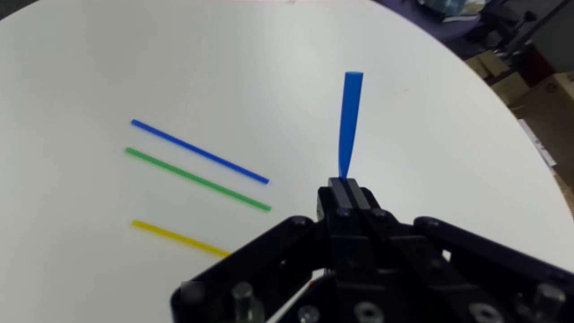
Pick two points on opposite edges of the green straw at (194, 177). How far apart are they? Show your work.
Real size ≈ 25.1 cm
Opposite edges: (125, 149), (270, 209)
Apparent size = √((270 - 125)² + (209 - 149)²) = 157 px
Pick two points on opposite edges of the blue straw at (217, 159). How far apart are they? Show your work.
Real size ≈ 25.0 cm
Opposite edges: (131, 121), (268, 182)
Apparent size = √((268 - 131)² + (182 - 121)²) = 150 px
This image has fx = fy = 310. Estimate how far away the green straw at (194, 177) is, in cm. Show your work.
Depth = focal length · real size / apparent size = 310 · 25.1 / 157 = 49.6 cm
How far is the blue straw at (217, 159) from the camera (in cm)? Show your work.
Depth = focal length · real size / apparent size = 310 · 25.0 / 150 = 51.7 cm
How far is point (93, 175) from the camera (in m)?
0.460
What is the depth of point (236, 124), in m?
0.557
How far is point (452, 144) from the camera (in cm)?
65.9
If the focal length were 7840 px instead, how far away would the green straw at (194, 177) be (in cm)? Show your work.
Depth = focal length · real size / apparent size = 7840 · 25.1 / 157 = 1253.4 cm
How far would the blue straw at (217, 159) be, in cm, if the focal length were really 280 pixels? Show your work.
Depth = focal length · real size / apparent size = 280 · 25.0 / 150 = 46.7 cm
